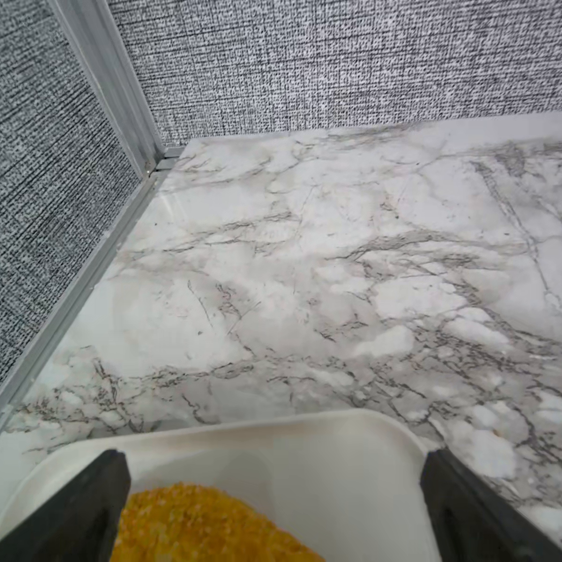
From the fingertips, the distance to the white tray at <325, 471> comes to 2.9in.
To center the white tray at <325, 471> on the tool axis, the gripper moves 1.1in right and 2.3in down.
